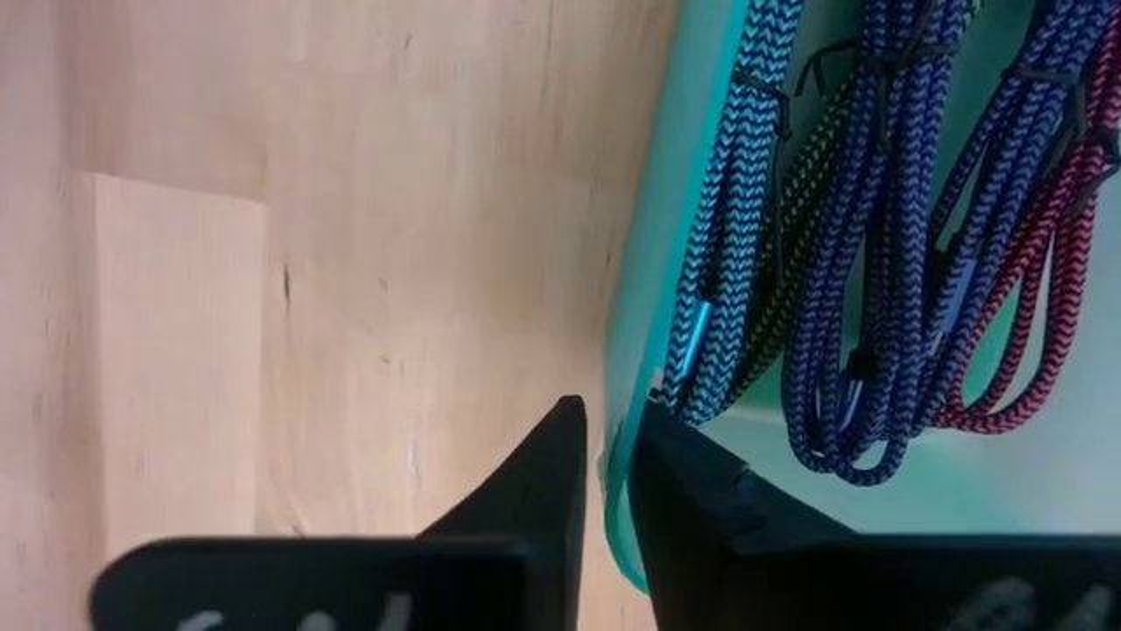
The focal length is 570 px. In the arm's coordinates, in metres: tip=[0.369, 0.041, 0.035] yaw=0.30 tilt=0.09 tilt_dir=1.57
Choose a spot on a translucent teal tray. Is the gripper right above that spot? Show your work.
Translucent teal tray: pixel (908, 505)
Where the gripper would land: (593, 348)
Gap right in the image ≈ 0.083 m
Gap up in the image ≈ -0.040 m
Image right, in the arm's axes = (cos(yaw), sin(yaw)) = (cos(0.30), sin(0.30)) = (0.955, 0.296)
Image up, in the arm's axes = (-sin(yaw), cos(yaw)) = (-0.296, 0.955)
Move = gap right · image right + gap up · image up = 0.083 · (0.955, 0.296) + (-0.040) · (-0.296, 0.955) = (0.091, -0.014) m
Goal = tip + move = (0.369, 0.041) + (0.091, -0.014) = (0.460, 0.027) m
Length of the move = √(0.091² + (-0.014)²) = 0.092 m
Lined up (within 0.02 m)? 0.092 ≥ 0.02, so no
